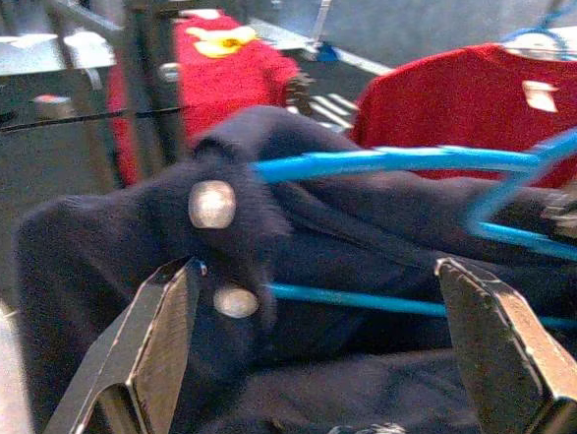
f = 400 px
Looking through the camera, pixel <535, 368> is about 0.067 m away.
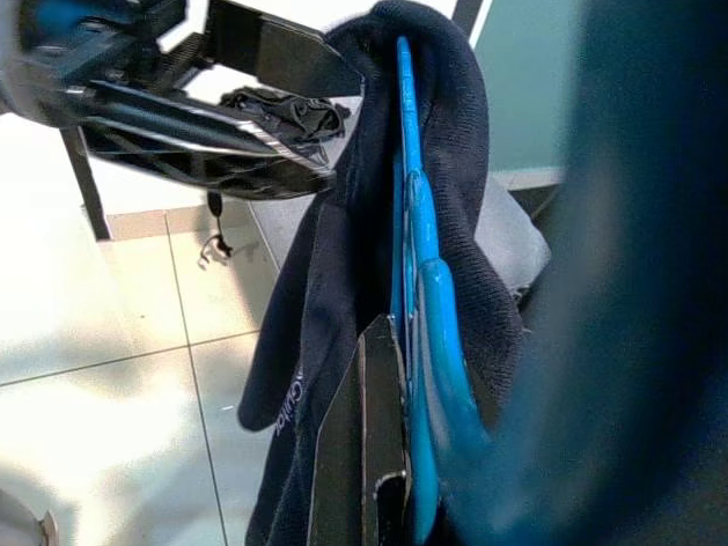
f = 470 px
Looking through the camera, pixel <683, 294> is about 0.061 m away.
